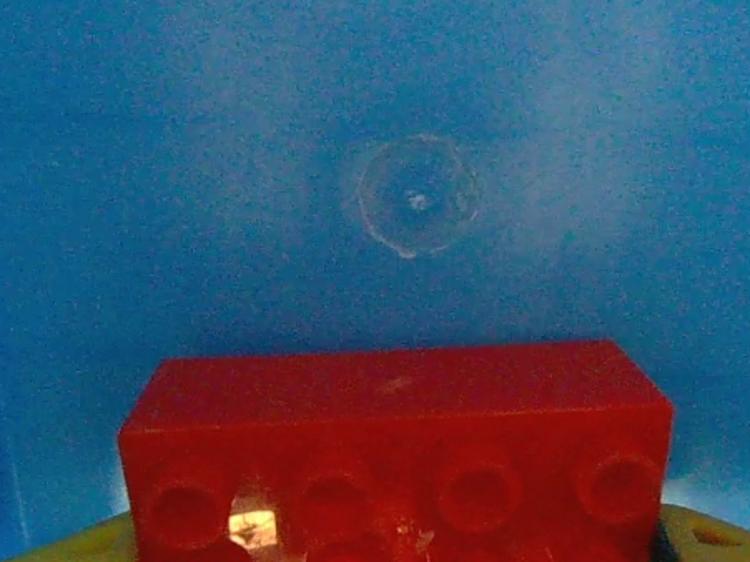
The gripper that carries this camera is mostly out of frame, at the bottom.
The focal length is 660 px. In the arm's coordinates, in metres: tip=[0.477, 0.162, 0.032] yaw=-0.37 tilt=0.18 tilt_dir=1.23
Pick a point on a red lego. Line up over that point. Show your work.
Red lego: pixel (333, 499)
Spot straight below the gripper: (405, 549)
Offset right in the image ≈ -0.008 m
Offset up in the image ≈ 0.018 m
Image right, in the arm's axes = (cos(yaw), sin(yaw)) = (cos(-0.37), sin(-0.37)) = (0.932, -0.362)
Image up, in the arm's axes = (-sin(yaw), cos(yaw)) = (0.362, 0.932)
Move = offset right × image right + offset up × image up = -0.008 × (0.932, -0.362) + 0.018 × (0.362, 0.932) = (-0.001, 0.020) m
Target = tip + move = (0.477, 0.162) + (-0.001, 0.020) = (0.476, 0.182) m
Distance to move = √((-0.001)² + 0.020²) = 0.02002 m
Lined up to begin with (within 0.02 m)? 0.02002 ≥ 0.02, so no
